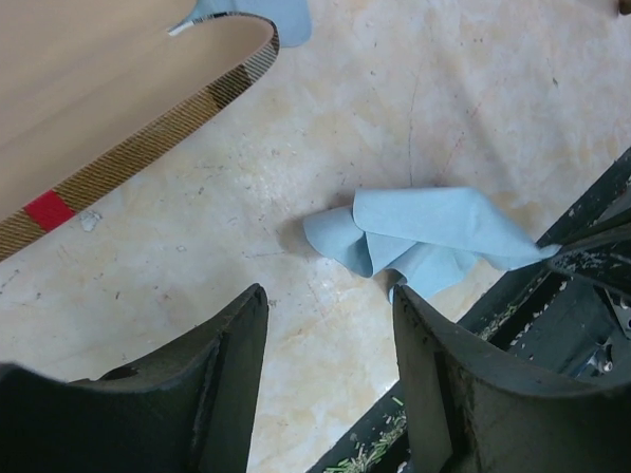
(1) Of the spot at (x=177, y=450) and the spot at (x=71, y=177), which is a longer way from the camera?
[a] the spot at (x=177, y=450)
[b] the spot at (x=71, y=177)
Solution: [b]
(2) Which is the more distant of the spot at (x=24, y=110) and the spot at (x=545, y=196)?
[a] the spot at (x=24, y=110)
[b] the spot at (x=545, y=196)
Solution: [b]
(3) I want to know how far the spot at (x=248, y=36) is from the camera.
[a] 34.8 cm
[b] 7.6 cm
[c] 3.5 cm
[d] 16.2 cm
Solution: [d]
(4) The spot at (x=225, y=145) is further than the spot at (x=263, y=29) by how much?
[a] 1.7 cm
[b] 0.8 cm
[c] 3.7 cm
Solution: [c]
